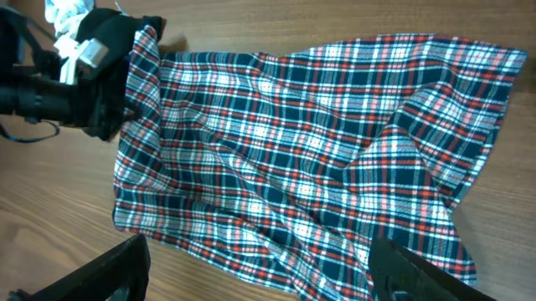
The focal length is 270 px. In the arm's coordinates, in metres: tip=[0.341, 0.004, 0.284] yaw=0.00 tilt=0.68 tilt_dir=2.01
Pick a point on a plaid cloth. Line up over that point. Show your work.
Plaid cloth: at (300, 154)
Where the gripper would land: (336, 211)
Error right in the image ≈ -0.049 m
Error up in the image ≈ 0.081 m
Image right, in the arm's axes = (cos(yaw), sin(yaw)) = (cos(0.00), sin(0.00)) = (1.000, 0.000)
Image up, in the arm's axes = (-sin(yaw), cos(yaw)) = (0.000, 1.000)
Move = error right × image right + error up × image up = -0.049 × (1.000, 0.000) + 0.081 × (0.000, 1.000) = (-0.049, 0.081) m
Goal = tip + move = (0.341, 0.004) + (-0.049, 0.081) = (0.292, 0.085) m
Length of the move = √((-0.049)² + 0.081²) = 0.095 m
Lined up before the move (within 0.02 m)? 0.095 ≥ 0.02, so no
